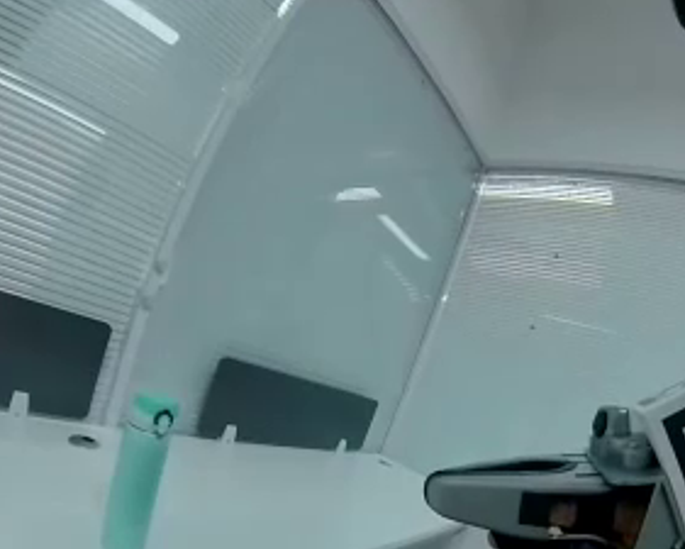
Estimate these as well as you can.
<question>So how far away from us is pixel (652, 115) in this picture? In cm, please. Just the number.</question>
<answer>153.4</answer>
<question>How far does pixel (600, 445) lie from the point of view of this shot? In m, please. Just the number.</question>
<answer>0.178</answer>
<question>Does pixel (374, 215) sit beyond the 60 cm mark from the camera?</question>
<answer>Yes.</answer>
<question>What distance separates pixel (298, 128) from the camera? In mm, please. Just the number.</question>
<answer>1162</answer>
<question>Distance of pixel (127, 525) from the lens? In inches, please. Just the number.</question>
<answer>14.1</answer>
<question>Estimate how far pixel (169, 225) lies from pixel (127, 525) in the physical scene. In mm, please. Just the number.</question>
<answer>709</answer>
